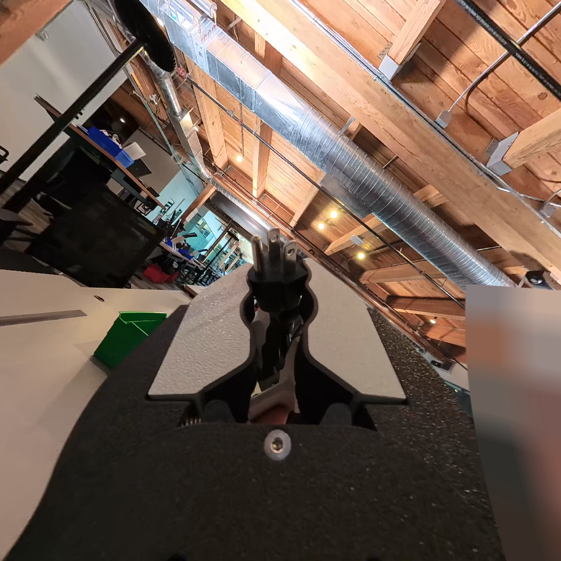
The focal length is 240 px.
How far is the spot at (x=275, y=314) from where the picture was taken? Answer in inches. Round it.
5 inches or so.
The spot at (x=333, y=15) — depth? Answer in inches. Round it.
Somewhere near 80 inches.
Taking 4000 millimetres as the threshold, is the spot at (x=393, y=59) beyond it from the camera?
no
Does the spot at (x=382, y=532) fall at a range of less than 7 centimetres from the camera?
yes
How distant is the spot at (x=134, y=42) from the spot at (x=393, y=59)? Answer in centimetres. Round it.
It's about 187 centimetres.
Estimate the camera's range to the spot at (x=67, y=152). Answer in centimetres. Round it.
Roughly 208 centimetres.
